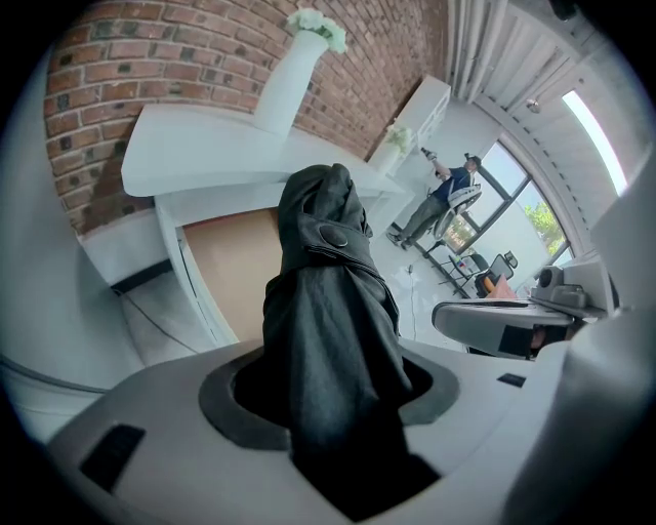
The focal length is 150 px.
Prompt: The point at (415,288) or the point at (336,258), farther from camera?
Response: point at (415,288)

Prompt: Which is nearest the camera out of the point at (403,238) and the point at (196,172)?
Response: point at (196,172)

Prompt: How far back from the lens is the point at (251,138) (cm)? Just the number.
Response: 18.1

Prompt: Is the point at (211,226) nearer to the camera than the point at (402,238), or the other way round?
Response: point at (211,226)

